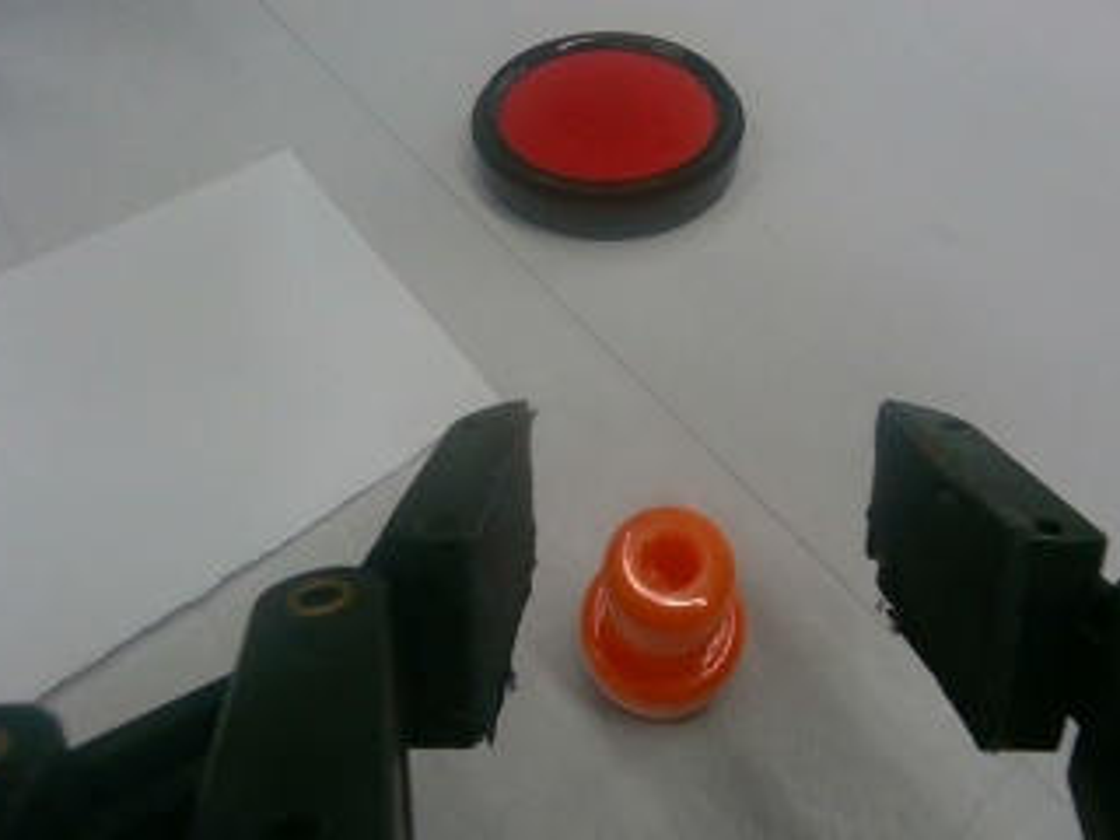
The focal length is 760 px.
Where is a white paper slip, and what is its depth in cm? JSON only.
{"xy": [166, 393], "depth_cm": 16.1}
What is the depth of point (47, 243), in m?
0.185
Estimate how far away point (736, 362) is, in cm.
16.6
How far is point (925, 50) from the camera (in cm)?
23.0
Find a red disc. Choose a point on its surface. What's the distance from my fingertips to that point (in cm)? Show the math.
Where the fingertips would meet: pixel (695, 463), depth ≈ 11.2 cm
Red disc: pixel (607, 113), depth ≈ 19.3 cm
Ahead = object depth - fingertip depth = 19.3 - 11.2 = 8.1 cm
Right of the fingertips ≈ -1.6 cm
Down from the fingertips ≈ -8.4 cm
Total distance = sqrt(ahead^2 + right^2 + down^2) = sqrt(8.1^2 + (-1.6)^2 + (-8.4)^2) = 11.8 cm
